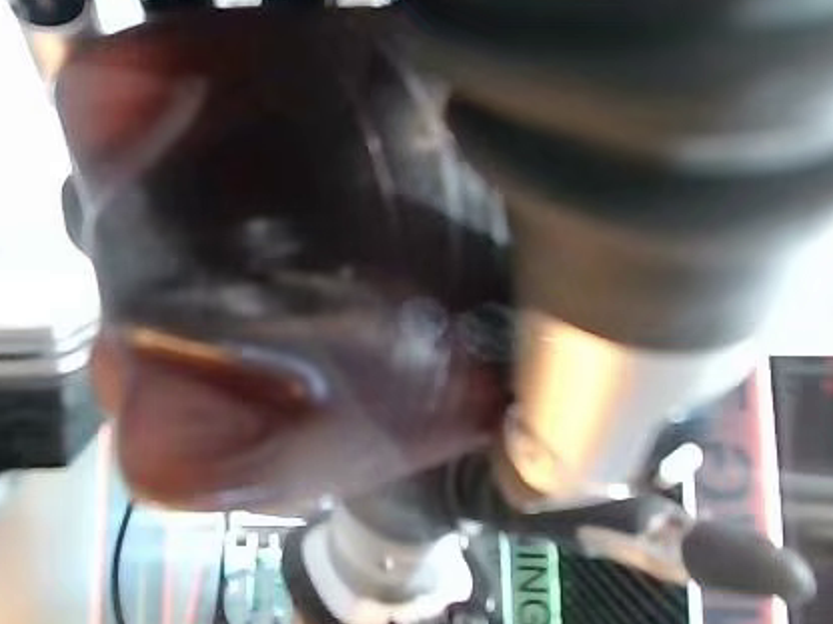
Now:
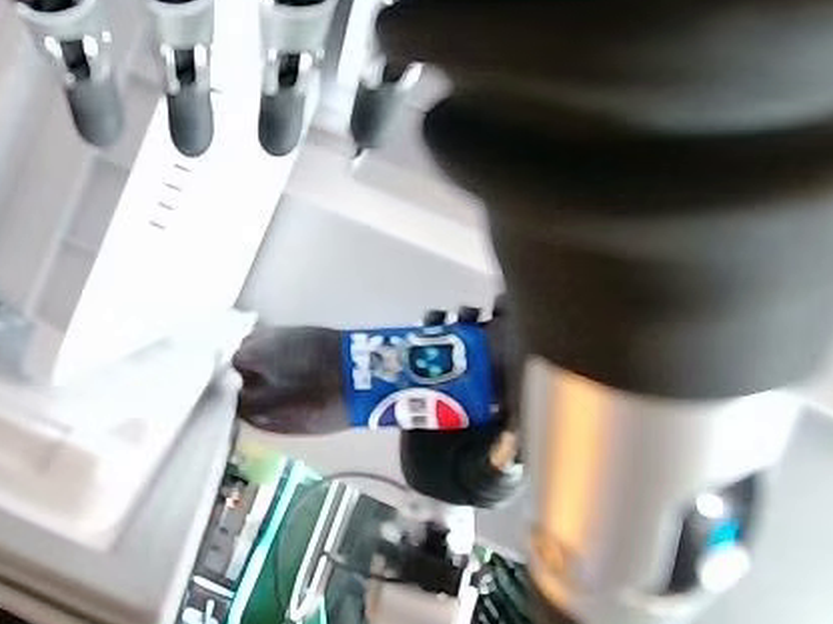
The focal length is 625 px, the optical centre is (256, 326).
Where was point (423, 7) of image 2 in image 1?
on the gripper
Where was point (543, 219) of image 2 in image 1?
on the gripper
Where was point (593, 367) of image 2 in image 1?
on the gripper
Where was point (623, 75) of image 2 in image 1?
on the gripper
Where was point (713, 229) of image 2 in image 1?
on the gripper
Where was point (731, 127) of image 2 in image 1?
on the gripper
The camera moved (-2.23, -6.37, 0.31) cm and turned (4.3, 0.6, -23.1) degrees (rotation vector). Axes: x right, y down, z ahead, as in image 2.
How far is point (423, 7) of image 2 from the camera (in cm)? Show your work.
In image 1: it moves with the camera, so can't triangulate
Estimated depth ≈ 6.1 cm
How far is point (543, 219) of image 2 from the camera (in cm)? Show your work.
In image 1: it moves with the camera, so can't triangulate
Estimated depth ≈ 6.4 cm
